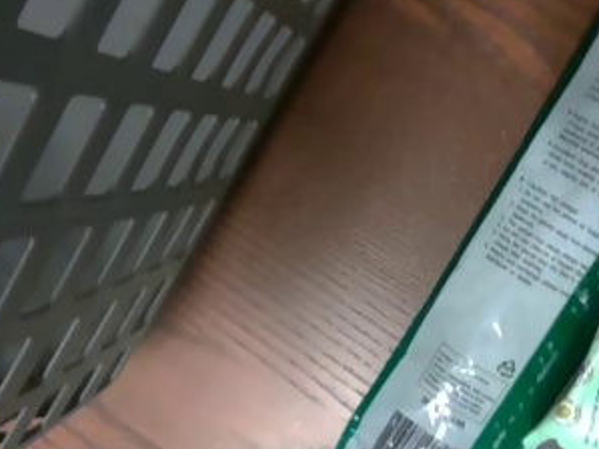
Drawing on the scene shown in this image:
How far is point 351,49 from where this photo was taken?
299mm

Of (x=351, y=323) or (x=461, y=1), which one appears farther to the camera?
(x=351, y=323)

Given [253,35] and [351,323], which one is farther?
[351,323]

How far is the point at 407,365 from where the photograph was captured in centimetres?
28.7

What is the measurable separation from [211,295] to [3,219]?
184 millimetres

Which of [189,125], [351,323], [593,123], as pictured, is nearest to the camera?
[189,125]

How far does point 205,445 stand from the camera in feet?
1.098

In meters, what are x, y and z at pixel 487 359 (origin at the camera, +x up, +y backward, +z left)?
(-0.058, -0.270, -0.081)

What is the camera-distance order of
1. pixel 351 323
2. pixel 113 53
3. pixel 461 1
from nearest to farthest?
pixel 113 53 → pixel 461 1 → pixel 351 323

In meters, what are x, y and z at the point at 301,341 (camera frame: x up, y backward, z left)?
(-0.056, -0.314, -0.002)

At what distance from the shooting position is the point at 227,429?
1.082 feet

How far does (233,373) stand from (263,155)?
0.107 meters

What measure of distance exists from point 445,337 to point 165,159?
0.472 ft

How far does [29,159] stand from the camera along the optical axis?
0.144 m

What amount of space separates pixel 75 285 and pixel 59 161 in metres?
0.057

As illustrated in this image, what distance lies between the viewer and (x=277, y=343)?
319 millimetres

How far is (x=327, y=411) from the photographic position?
0.312m

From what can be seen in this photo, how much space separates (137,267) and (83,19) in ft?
0.387

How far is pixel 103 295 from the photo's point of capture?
0.734ft

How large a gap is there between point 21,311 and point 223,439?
6.95 inches

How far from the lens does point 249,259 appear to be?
12.63 inches

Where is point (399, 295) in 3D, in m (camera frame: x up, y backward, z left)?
(-0.033, -0.297, -0.047)
